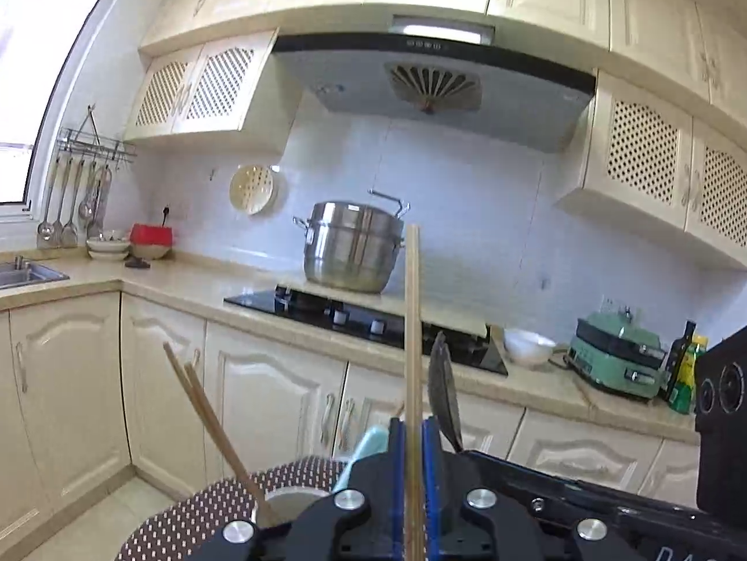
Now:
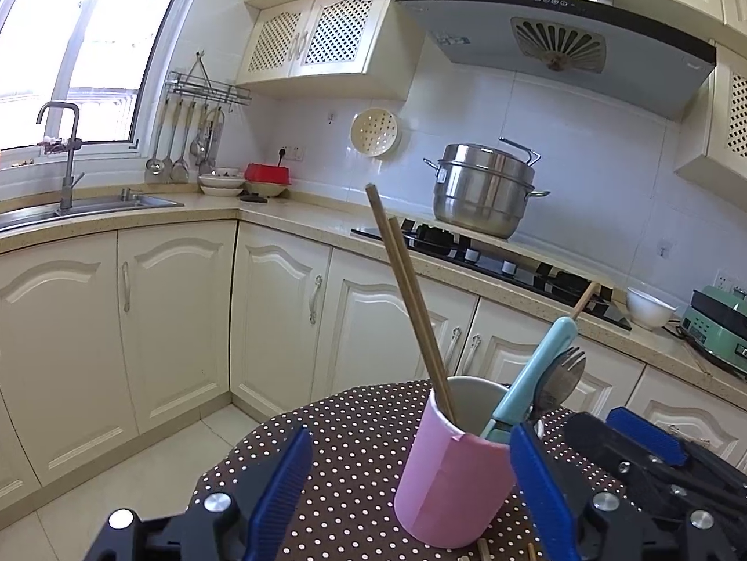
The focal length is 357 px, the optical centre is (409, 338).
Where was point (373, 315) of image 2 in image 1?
[250, 386]
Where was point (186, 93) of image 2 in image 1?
[76, 151]
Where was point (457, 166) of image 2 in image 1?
[324, 226]
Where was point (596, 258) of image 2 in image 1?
[473, 298]
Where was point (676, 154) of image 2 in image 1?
[555, 185]
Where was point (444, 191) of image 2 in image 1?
[313, 252]
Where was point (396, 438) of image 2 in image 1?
hidden
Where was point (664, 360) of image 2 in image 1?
[545, 401]
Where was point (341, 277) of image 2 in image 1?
[218, 349]
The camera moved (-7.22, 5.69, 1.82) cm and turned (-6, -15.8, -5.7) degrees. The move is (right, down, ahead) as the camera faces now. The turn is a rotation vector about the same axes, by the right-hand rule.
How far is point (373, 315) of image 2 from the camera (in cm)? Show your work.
Same point in image 1: (250, 386)
Lens distortion: too large to triangulate
Depth ≈ 89.7 cm
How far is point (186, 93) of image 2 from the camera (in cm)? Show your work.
Same point in image 1: (76, 151)
Lens distortion: too large to triangulate
Depth ≈ 100.2 cm
